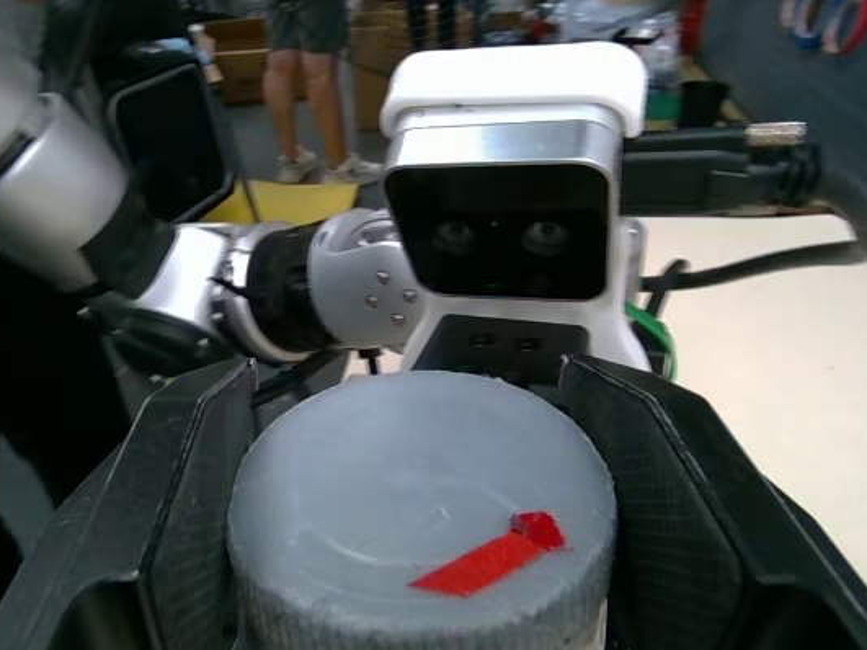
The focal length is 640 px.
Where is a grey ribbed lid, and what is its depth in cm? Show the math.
Position in the image: (417, 505)
Edges: (229, 534), (613, 534)
Apparent span = 613 - 229 = 384 px
Real span ≈ 4.2 cm
Depth = focal length × real span / apparent span = 640 × 4.2 / 384 = 7.0 cm
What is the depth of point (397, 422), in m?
0.086
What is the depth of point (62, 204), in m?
0.259
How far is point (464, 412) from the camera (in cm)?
8.8
